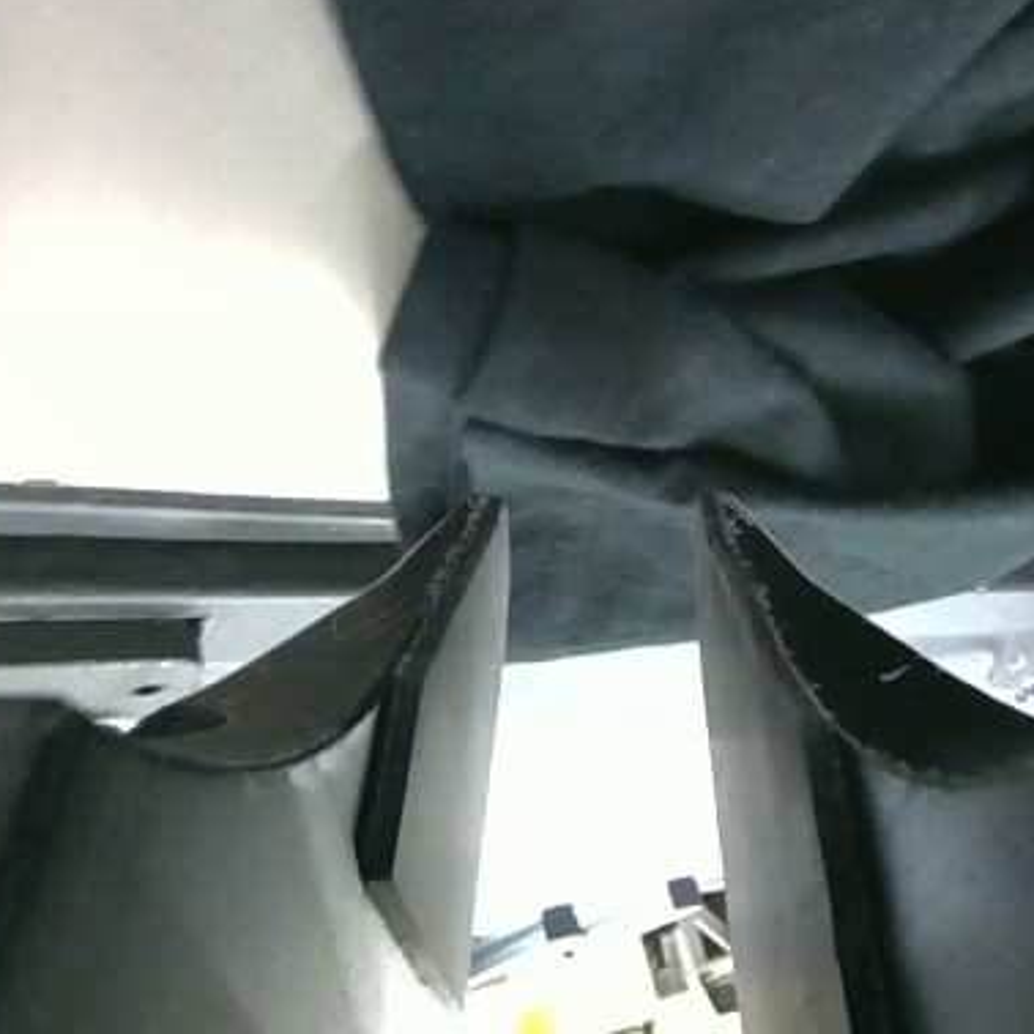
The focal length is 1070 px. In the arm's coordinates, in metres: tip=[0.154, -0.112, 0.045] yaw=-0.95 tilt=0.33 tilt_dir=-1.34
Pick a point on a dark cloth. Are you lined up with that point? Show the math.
Dark cloth: at (879, 97)
Going straight down, the gripper lands at: (574, 447)
Error right in the picture ≈ 0.044 m
Error up in the picture ≈ 0.045 m
Picture right, in the arm's axes = (cos(yaw), sin(yaw)) = (cos(-0.95), sin(-0.95)) = (0.582, -0.813)
Picture up, in the arm's axes = (-sin(yaw), cos(yaw)) = (0.813, 0.582)
Move = error right × picture right + error up × picture up = 0.044 × (0.582, -0.813) + 0.045 × (0.813, 0.582) = (0.062, -0.010) m
New position = tip + move = (0.154, -0.112) + (0.062, -0.010) = (0.216, -0.122) m
Length of the move = √(0.062² + (-0.010)²) = 0.063 m
Lined up (within 0.02 m)? 0.063 ≥ 0.02, so no
